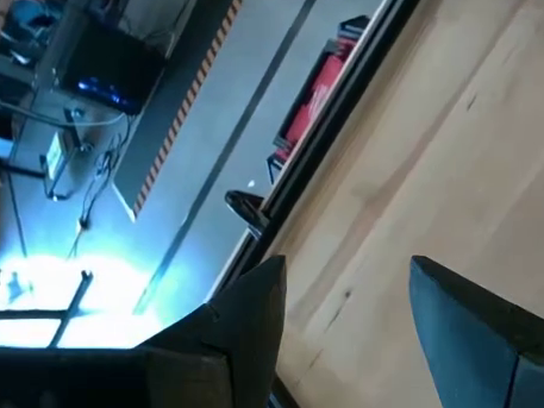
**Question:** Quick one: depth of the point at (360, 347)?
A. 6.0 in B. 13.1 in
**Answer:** B. 13.1 in

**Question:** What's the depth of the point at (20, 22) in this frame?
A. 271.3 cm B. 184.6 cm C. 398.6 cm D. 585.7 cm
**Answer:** A. 271.3 cm

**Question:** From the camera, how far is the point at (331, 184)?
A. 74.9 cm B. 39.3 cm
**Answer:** B. 39.3 cm

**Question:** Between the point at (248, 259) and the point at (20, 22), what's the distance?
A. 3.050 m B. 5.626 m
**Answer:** A. 3.050 m

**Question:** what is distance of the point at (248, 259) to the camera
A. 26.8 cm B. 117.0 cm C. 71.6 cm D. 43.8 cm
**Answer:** D. 43.8 cm

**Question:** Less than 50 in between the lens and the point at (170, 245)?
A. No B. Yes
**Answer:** A. No

